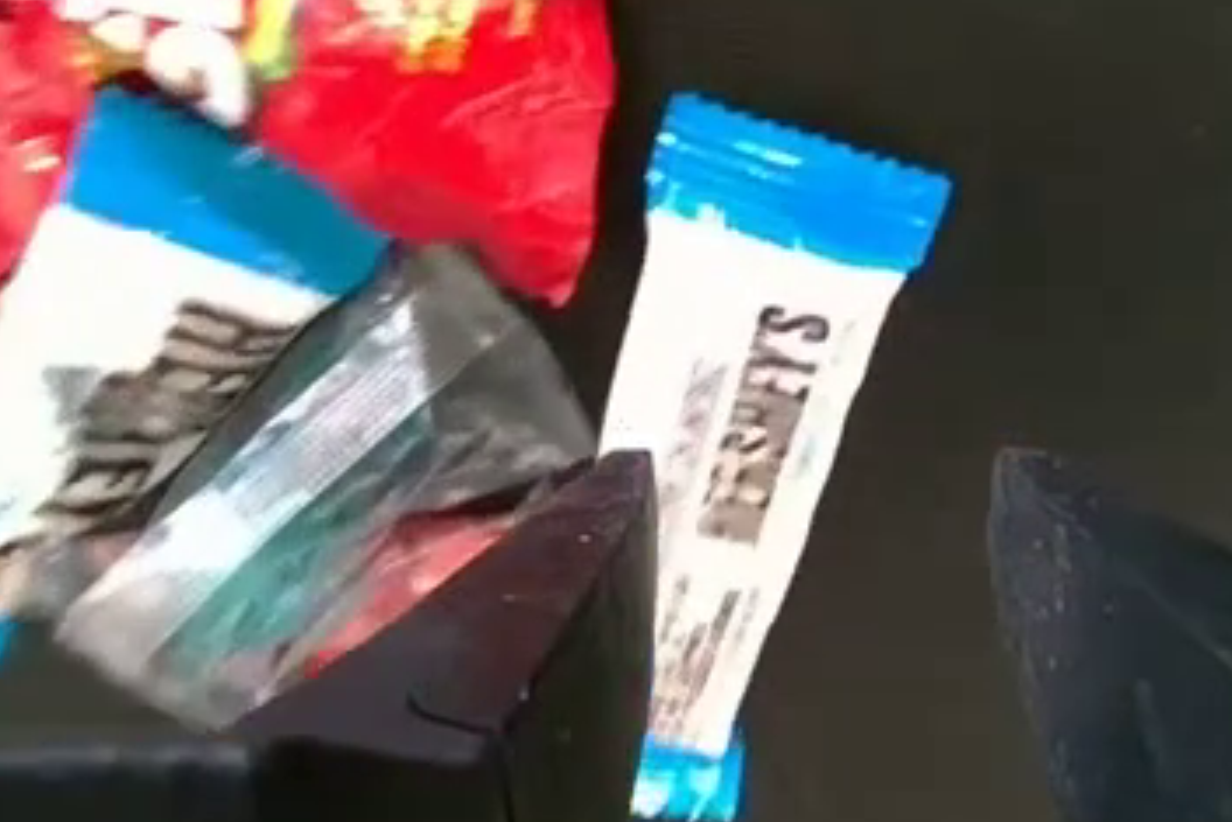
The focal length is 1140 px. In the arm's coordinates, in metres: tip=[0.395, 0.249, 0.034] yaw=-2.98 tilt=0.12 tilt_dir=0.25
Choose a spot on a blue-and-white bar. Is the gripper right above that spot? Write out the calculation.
Blue-and-white bar: pixel (747, 424)
Going straight down, the gripper lands at: (851, 372)
Gap right in the picture ≈ -0.012 m
Gap up in the picture ≈ -0.006 m
Picture right, in the arm's axes = (cos(yaw), sin(yaw)) = (cos(-2.98), sin(-2.98)) = (-0.987, -0.161)
Picture up, in the arm's axes = (-sin(yaw), cos(yaw)) = (0.161, -0.987)
Move = gap right × picture right + gap up × picture up = -0.012 × (-0.987, -0.161) + (-0.006) × (0.161, -0.987) = (0.011, 0.008) m
Goal = tip + move = (0.395, 0.249) + (0.011, 0.008) = (0.406, 0.257) m
Distance to move = √(0.011² + 0.008²) = 0.014 m
Lined up (within 0.02 m)? 0.014 < 0.02, so yes
